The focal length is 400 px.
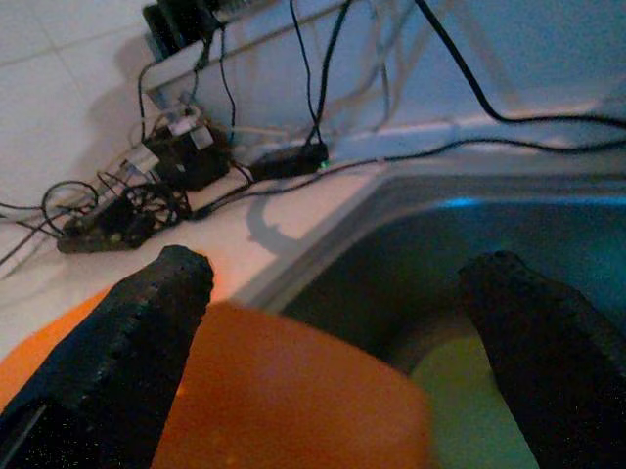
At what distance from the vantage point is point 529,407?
76 millimetres

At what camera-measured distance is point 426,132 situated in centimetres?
48.1

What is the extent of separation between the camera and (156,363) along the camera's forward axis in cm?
7.2

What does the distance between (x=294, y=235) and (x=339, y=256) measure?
0.081 metres

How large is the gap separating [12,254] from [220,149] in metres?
0.437

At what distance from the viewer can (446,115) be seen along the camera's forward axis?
0.457 metres

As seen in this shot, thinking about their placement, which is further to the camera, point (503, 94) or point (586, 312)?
point (503, 94)

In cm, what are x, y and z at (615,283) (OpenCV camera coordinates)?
(26.0, 4.7, 33.4)

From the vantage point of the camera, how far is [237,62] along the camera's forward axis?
629 mm

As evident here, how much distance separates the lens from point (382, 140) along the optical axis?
0.528m

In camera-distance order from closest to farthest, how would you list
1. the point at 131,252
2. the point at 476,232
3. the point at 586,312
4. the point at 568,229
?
the point at 586,312 → the point at 568,229 → the point at 476,232 → the point at 131,252

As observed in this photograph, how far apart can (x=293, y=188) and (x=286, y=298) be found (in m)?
0.246

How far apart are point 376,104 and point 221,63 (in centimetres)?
29.8

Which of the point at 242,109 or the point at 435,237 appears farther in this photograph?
the point at 242,109

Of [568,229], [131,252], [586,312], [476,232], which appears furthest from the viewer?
[131,252]

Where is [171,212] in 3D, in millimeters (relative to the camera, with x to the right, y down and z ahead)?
(-240, -29, 651)

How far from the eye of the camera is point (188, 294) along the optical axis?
3.47 inches

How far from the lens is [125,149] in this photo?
866 millimetres

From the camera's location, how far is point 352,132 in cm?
56.5

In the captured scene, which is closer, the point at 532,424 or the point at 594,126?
the point at 532,424

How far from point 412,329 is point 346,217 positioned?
0.149 m

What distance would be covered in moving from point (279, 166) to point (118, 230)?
0.279 metres

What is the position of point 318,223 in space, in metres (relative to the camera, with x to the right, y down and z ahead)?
(0.005, -0.008, 0.463)
